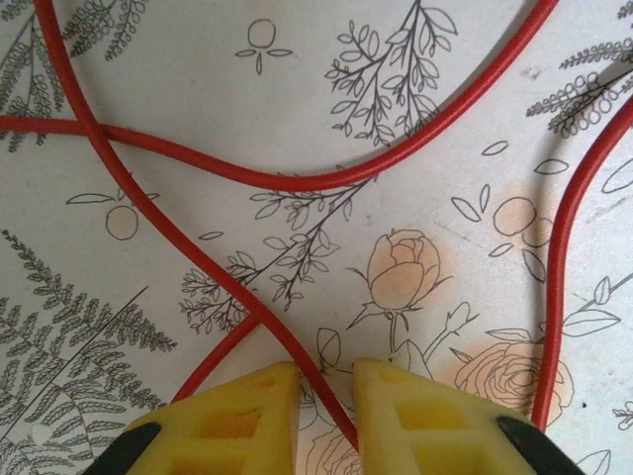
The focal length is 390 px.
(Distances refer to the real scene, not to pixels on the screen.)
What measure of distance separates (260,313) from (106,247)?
0.040m

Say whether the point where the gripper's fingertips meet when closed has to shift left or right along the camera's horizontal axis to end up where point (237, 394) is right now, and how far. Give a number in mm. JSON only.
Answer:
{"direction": "left", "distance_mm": 18}

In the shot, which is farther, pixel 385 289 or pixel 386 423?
pixel 385 289

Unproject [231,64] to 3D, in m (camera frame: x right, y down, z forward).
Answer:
(-0.018, -0.036, 0.079)

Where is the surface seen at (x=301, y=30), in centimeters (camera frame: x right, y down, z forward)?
(-0.4, -4.1, 7.6)

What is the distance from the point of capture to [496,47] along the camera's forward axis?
0.074 m

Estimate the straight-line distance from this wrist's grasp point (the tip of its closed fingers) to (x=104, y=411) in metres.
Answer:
0.061

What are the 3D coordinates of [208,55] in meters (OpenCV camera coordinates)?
(-0.023, -0.037, 0.079)

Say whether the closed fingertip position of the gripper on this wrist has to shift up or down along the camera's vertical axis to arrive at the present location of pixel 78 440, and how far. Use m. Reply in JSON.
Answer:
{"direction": "down", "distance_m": 0.021}

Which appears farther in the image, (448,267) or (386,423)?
(448,267)

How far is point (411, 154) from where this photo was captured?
0.080m

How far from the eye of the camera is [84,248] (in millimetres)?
91

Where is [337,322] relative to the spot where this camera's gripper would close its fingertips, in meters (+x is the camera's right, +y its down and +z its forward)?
(0.002, -0.015, -0.004)

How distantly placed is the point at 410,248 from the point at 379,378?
2.8cm

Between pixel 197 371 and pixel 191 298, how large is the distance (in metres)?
0.019

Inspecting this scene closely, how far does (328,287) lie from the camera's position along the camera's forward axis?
0.088 metres

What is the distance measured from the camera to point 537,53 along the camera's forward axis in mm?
73

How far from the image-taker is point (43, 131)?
85 millimetres

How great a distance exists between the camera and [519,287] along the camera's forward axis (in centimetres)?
8.4

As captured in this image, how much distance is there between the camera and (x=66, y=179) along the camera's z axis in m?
0.088

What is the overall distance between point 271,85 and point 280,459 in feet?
0.227

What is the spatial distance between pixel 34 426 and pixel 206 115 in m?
0.098

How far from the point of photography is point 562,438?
0.092 metres

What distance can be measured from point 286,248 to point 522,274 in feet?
0.171
